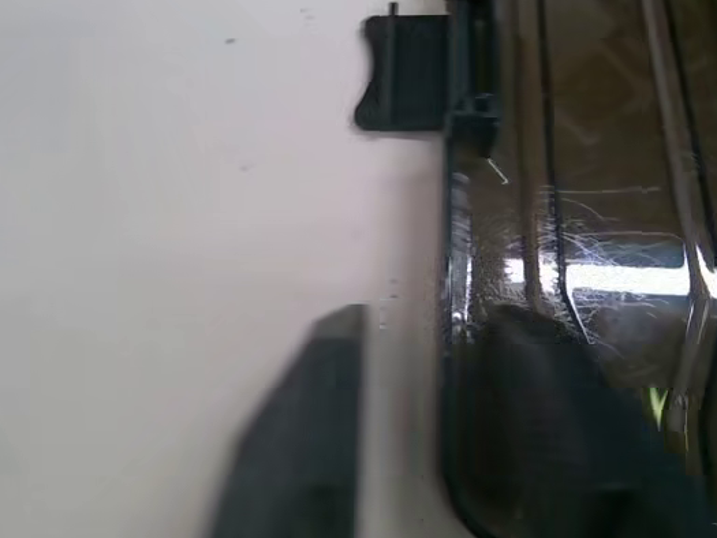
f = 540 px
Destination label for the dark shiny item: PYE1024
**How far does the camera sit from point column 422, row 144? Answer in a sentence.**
I'd say 12.3 centimetres.

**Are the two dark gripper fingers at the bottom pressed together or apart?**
Apart

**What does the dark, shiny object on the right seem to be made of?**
Glossy, see-through plastic

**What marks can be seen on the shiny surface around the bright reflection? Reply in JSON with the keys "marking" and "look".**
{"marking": "scratches", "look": "fine, pale lines"}

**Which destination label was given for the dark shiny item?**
The dark shiny item's destination label is PYE1024.

